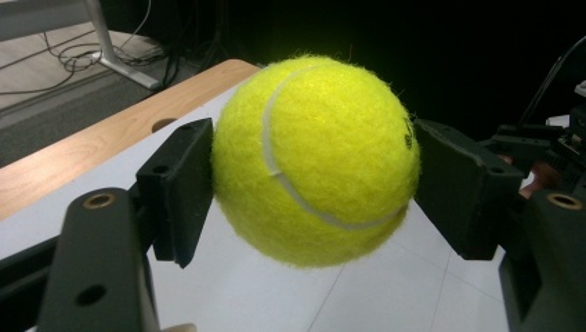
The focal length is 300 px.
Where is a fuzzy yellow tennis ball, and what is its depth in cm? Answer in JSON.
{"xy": [315, 148], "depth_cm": 6.6}
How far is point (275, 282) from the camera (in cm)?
28.1
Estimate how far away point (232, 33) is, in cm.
147.6
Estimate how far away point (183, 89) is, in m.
0.534
